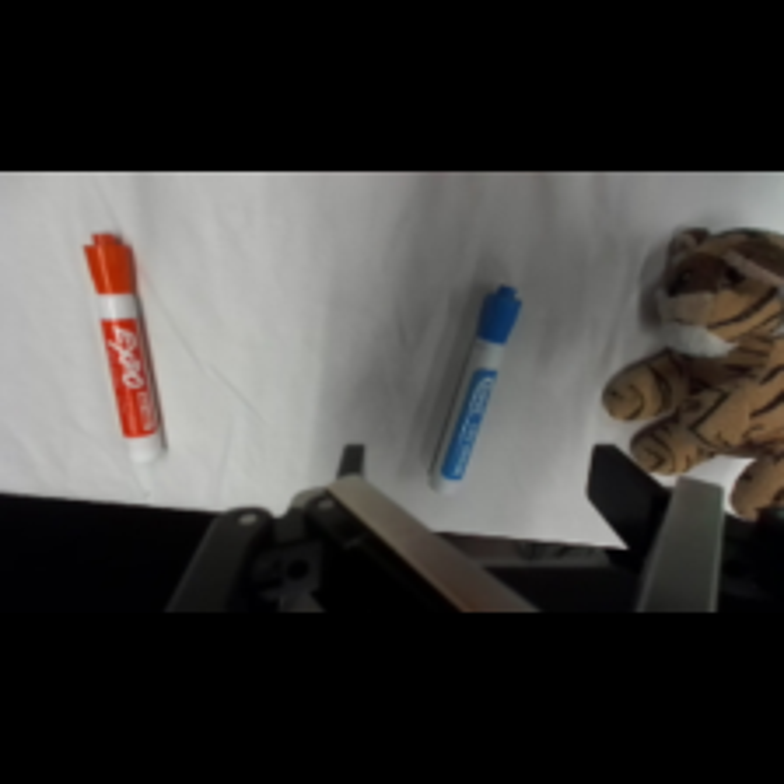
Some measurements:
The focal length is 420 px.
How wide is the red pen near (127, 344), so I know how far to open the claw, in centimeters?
2.0 centimeters
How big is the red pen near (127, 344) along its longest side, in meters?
0.127 meters
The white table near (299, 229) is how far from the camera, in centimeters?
21.9 centimeters
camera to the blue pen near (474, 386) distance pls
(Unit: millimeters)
236 millimeters
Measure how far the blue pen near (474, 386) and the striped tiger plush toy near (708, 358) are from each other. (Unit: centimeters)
11.2 centimeters
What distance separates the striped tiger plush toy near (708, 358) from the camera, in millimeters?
204 millimeters
